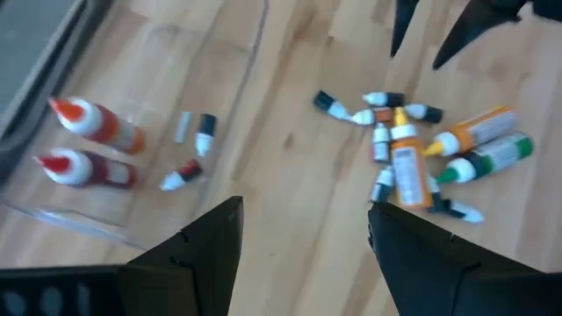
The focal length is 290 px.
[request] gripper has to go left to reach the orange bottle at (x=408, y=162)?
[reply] no
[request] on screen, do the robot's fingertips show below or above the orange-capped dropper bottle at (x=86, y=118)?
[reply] below
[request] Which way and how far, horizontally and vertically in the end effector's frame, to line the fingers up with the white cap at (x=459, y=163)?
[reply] right by 21.5cm, then down by 7.2cm
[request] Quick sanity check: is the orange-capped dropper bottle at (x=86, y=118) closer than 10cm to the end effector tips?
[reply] no
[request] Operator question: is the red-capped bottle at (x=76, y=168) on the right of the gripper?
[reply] no
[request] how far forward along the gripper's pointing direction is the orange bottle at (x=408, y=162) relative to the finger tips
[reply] 23.5cm
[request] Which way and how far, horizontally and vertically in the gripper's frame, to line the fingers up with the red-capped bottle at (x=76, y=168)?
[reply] left by 18.7cm, then down by 3.3cm
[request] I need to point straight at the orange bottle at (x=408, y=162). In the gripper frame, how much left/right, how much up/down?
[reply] right by 14.5cm, then down by 6.8cm
